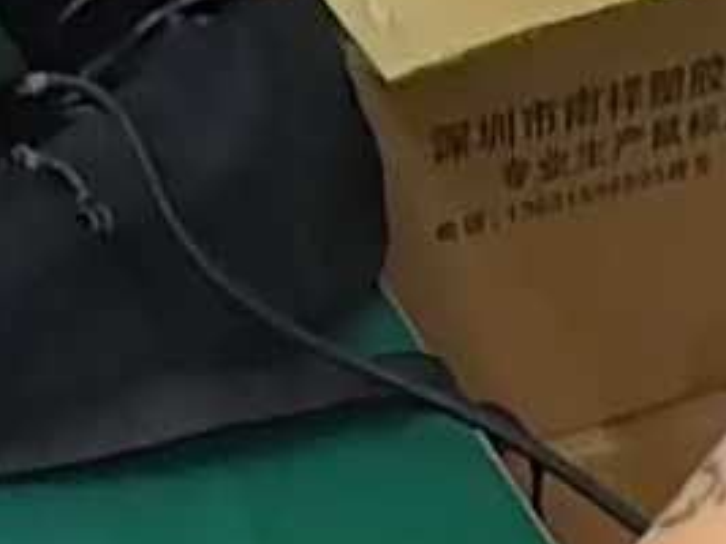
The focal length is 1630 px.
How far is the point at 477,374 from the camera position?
3.064ft

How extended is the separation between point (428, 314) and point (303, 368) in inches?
15.88

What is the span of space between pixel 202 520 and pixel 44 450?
0.184 feet

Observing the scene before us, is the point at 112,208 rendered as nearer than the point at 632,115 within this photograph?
Yes

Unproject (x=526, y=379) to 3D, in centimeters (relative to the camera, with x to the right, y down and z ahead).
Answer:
(9.4, 6.2, 94.9)

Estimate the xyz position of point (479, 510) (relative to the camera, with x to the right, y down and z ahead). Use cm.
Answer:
(3.4, 7.0, 48.1)

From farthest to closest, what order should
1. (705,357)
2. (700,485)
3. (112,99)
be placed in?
(705,357)
(112,99)
(700,485)

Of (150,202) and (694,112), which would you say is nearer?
(150,202)

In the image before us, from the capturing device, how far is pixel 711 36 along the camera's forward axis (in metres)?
0.862

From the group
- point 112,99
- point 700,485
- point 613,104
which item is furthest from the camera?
point 613,104

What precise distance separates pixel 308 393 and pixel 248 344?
0.94 inches

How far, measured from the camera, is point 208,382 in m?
0.495

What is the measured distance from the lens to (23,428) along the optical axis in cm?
48.8

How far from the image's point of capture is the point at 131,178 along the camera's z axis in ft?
1.681

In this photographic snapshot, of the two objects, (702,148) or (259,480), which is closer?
(259,480)

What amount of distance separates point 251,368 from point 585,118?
405 mm

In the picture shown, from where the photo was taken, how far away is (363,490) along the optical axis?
47.7 centimetres

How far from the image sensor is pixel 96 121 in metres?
0.535

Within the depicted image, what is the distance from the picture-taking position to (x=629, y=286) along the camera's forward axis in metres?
0.936

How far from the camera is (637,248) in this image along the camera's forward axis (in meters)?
0.923

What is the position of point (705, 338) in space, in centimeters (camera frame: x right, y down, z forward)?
(20.2, 3.9, 97.5)

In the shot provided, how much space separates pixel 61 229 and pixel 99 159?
30 mm
